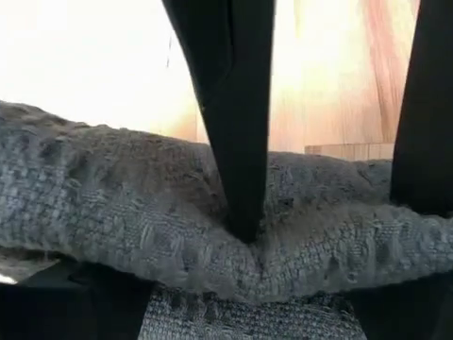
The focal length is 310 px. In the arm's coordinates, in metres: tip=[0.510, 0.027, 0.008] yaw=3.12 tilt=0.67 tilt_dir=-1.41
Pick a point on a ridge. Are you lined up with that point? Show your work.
Ridge: pixel (105, 217)
Going straight down, the gripper lands at: (248, 226)
Offset right in the picture ≈ -0.026 m
Offset up in the picture ≈ -0.005 m (as if seen from straight overhead; perspective puts the point's pixel above the landing spot)
Picture right, in the arm's axes = (cos(yaw), sin(yaw)) = (cos(3.12), sin(3.12)) = (-1.000, 0.022)
Picture up, in the arm's axes = (-sin(yaw), cos(yaw)) = (-0.022, -1.000)
Move = offset right × picture right + offset up × picture up = -0.026 × (-1.000, 0.022) + (-0.005) × (-0.022, -1.000) = (0.026, 0.004) m
Target = tip + move = (0.510, 0.027) + (0.026, 0.004) = (0.536, 0.031) m
Distance to move = √(0.026² + 0.004²) = 0.026 m
Lined up (within 0.02 m)? 0.026 ≥ 0.02, so no
